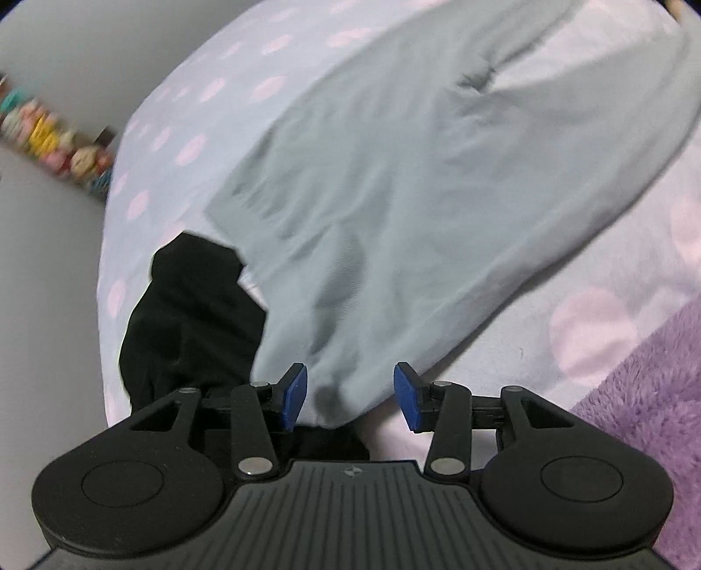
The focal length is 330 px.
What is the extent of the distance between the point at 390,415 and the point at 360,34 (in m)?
0.496

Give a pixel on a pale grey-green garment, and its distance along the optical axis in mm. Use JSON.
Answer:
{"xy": [394, 197], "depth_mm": 256}

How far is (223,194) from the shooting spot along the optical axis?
1.148ft

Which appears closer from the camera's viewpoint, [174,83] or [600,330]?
[600,330]

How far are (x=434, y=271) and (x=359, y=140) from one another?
152 millimetres

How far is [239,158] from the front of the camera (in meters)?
0.370

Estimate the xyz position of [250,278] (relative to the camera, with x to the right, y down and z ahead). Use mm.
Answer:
(-96, -15, 296)

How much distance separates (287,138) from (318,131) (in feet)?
0.139

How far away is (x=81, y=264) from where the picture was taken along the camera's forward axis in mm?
1194

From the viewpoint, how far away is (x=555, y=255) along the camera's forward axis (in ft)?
0.619

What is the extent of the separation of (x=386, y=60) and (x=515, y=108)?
0.609ft

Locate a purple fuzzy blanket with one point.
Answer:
(648, 403)

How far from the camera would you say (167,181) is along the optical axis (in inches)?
17.65

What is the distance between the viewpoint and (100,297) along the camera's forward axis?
1.504 ft

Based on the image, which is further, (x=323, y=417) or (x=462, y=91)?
(x=462, y=91)

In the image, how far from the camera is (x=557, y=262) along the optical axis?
7.57 inches

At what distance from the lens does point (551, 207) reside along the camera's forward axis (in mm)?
200

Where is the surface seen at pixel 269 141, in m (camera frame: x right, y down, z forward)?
(-0.101, -0.184, 0.354)

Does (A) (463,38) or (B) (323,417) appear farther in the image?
(A) (463,38)
